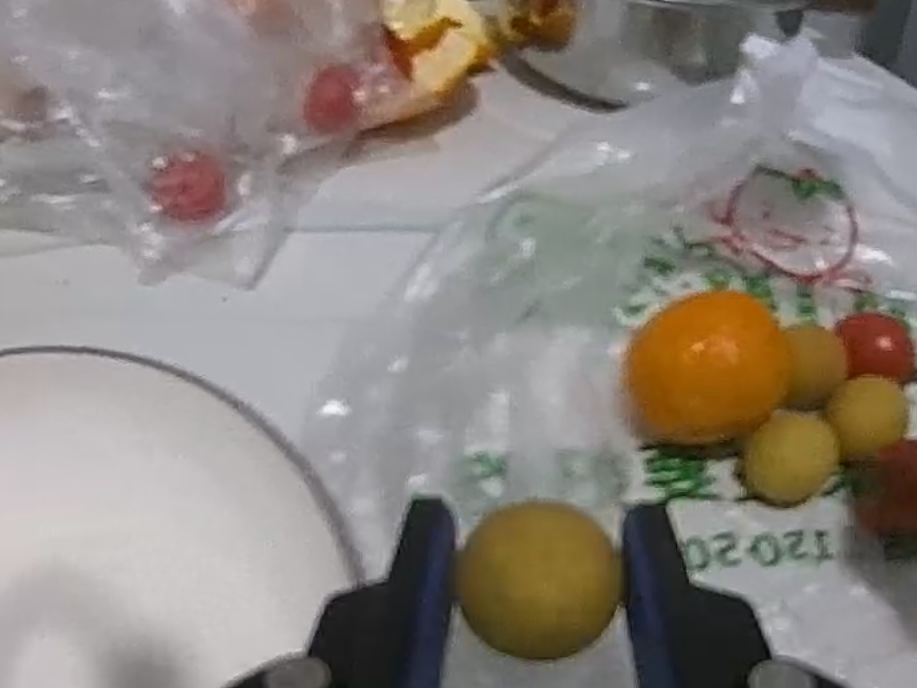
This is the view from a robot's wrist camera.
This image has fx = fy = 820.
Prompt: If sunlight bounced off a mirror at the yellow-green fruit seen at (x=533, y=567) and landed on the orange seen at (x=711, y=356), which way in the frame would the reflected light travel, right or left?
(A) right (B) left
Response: (A)

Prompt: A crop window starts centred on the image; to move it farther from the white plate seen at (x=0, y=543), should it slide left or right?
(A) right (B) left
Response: (A)

